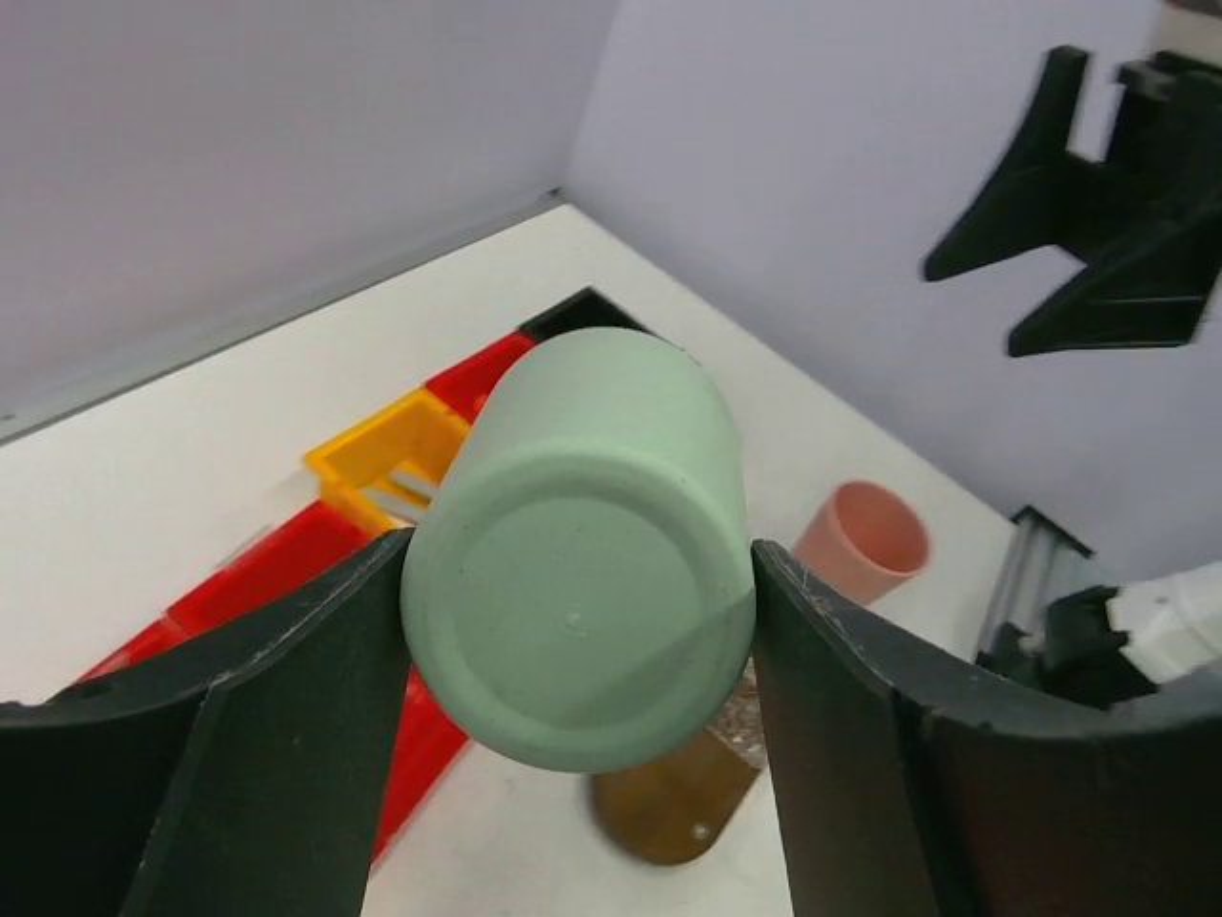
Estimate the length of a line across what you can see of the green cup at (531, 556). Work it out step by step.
Real span ≈ 5.7 cm
Edges: (406, 568), (746, 536)
Span in the image = √((746 − 406)² + (568 − 536)²) = 342 px
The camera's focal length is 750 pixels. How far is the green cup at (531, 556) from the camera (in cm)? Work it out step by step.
Distance = focal length × real span / span in the image = 750 × 5.7 / 342 = 12.5 cm
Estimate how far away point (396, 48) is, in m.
0.655
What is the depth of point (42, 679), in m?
0.455
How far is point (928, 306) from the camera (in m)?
0.861
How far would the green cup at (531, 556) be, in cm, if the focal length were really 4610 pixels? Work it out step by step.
Distance = focal length × real span / span in the image = 4610 × 5.7 / 342 = 76.8 cm
